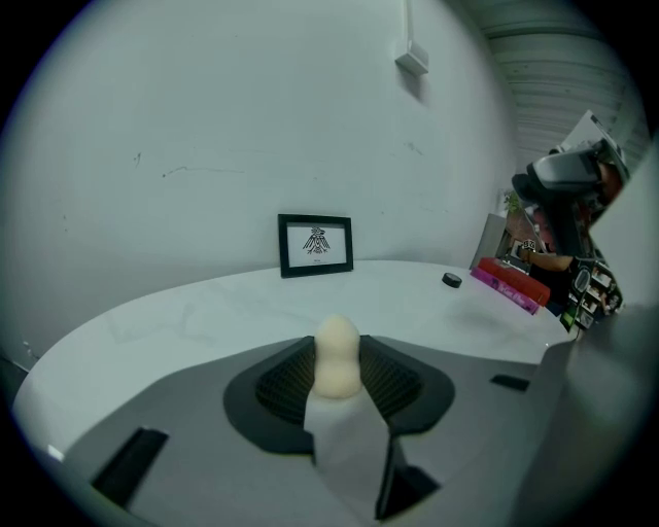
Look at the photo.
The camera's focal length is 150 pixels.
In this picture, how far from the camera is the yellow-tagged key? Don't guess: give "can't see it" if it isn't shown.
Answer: can't see it
Check whether the camera can see a small round compact. Reply YES or NO.
Answer: YES
Looking at this photo, what's the depth of the point at (224, 221)?
Answer: It's 0.234 metres away.
Find a beige gourd-shaped makeup sponge. Give the pixel, then the depth in m. Don't guess: give "can't see it" if it isn't shown.
Answer: (336, 355), 0.097 metres
Give the 3D distance separating the point at (330, 182) and the point at (334, 126).
Answer: Looks like 0.112 metres.
